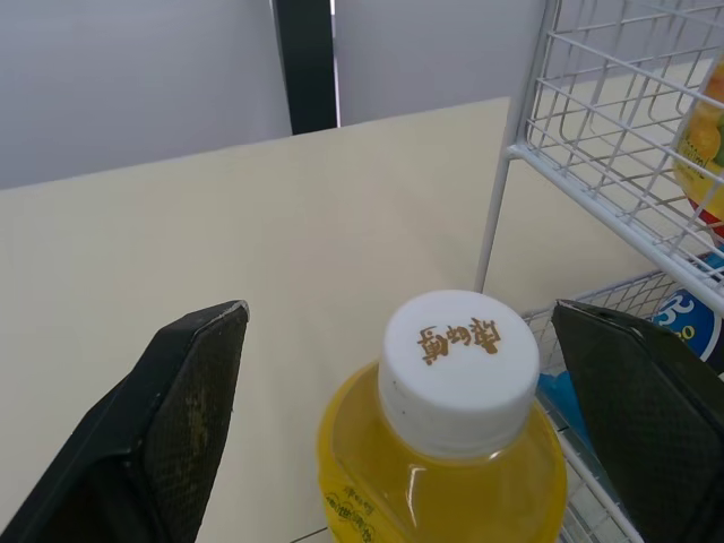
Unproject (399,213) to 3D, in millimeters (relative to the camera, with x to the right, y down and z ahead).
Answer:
(30, -49, 374)

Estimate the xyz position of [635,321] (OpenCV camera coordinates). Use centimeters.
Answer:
(4.8, 0.9, 7.9)

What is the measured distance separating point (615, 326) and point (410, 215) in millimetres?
297

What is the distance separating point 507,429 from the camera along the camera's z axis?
77 millimetres

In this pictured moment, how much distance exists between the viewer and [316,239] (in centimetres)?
35.1

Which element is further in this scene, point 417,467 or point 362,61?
point 362,61

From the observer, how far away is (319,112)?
0.635 m

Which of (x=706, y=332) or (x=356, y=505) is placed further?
(x=706, y=332)

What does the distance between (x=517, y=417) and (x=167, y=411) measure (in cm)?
5.6

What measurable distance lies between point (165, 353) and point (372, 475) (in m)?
0.053

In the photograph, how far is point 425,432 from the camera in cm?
7.9

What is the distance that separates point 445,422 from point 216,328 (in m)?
0.044

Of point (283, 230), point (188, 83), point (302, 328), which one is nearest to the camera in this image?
point (302, 328)

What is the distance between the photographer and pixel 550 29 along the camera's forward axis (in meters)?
0.126

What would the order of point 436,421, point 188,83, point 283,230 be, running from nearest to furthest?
point 436,421 → point 283,230 → point 188,83

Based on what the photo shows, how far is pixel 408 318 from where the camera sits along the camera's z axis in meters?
0.085

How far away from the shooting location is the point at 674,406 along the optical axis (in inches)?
2.49

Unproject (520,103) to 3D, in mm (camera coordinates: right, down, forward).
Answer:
(52, -56, 147)

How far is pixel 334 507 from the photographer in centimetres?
10.6

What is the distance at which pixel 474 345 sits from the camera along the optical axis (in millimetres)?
80

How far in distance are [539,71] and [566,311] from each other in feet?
0.265

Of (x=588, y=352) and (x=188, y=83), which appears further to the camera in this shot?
(x=188, y=83)
